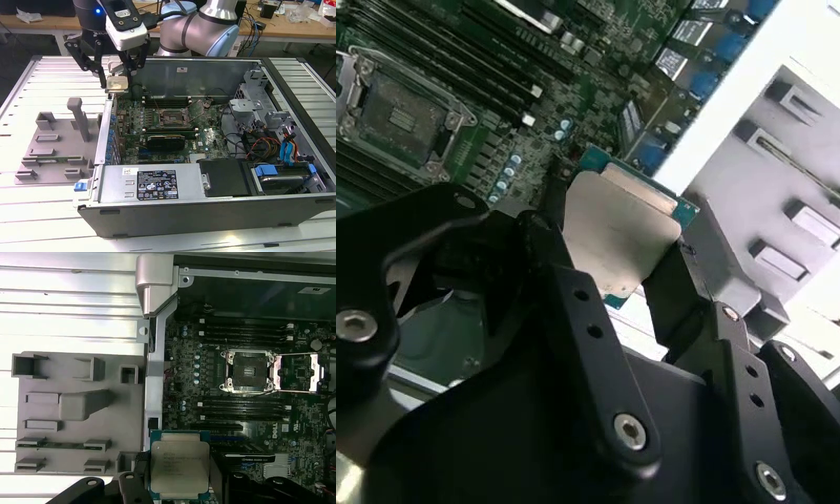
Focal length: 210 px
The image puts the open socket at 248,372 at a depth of 35.2 cm.
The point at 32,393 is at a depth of 34.3 cm.
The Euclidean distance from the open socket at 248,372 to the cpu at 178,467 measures 25.4 cm.
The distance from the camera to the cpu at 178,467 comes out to 14.6 cm.
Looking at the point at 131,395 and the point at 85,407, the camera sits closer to the point at 85,407.
